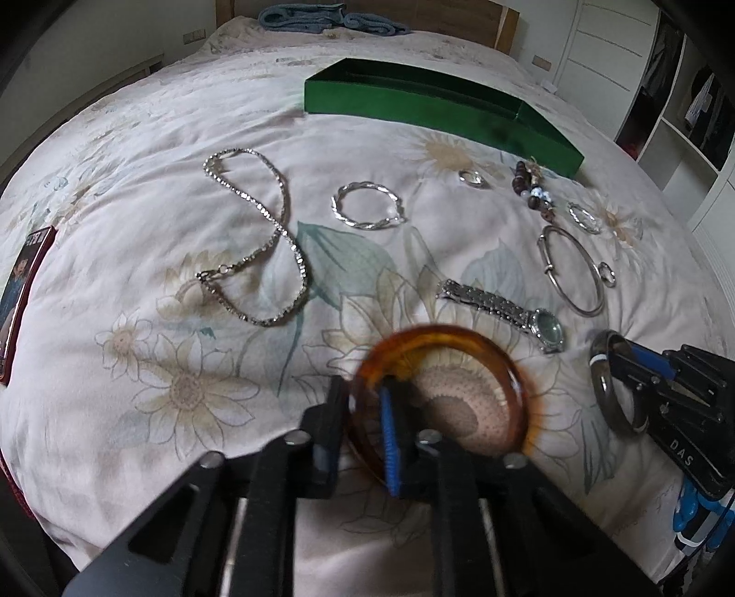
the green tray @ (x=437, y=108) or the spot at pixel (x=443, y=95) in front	The green tray @ (x=437, y=108)
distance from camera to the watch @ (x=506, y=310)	13 centimetres
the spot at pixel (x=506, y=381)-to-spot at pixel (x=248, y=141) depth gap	9 centimetres
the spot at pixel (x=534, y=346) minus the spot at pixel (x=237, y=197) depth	-3 centimetres
